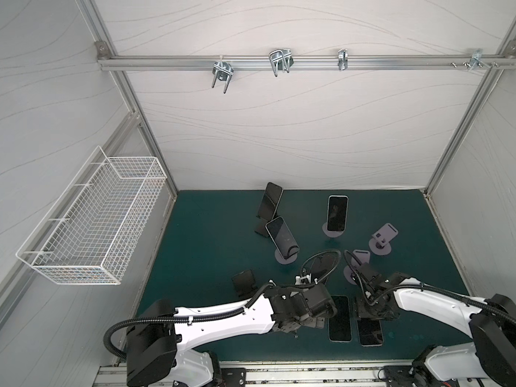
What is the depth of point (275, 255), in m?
1.023
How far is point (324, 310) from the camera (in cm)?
60.2
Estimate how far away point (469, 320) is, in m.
0.470
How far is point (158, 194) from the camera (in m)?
0.777
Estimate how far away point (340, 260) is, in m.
0.614
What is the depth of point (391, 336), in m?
0.841
